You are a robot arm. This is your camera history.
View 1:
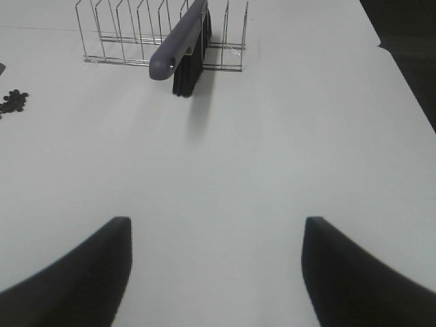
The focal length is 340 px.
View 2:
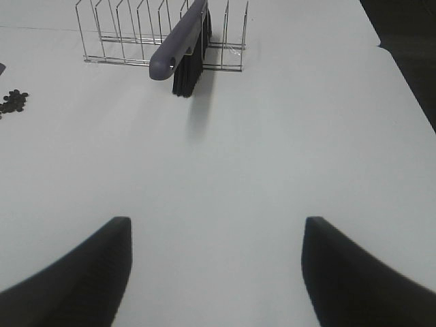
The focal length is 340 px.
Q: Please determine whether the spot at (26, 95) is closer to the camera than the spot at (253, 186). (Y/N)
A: N.
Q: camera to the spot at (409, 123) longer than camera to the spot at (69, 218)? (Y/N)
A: Y.
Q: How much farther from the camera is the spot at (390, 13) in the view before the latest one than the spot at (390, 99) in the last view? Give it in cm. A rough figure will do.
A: 208 cm.
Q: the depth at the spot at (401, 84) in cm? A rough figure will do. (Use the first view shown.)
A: 62 cm.
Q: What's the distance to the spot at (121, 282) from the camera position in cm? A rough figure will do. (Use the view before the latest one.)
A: 11 cm.
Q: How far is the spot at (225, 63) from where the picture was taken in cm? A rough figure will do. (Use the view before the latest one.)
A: 66 cm.
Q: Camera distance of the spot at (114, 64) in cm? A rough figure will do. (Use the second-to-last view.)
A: 65 cm.
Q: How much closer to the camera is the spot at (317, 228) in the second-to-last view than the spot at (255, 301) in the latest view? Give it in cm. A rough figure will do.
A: 24 cm.
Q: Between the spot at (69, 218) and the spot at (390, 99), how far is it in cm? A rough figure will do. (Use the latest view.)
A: 54 cm.
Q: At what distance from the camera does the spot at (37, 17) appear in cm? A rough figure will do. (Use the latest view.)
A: 76 cm.
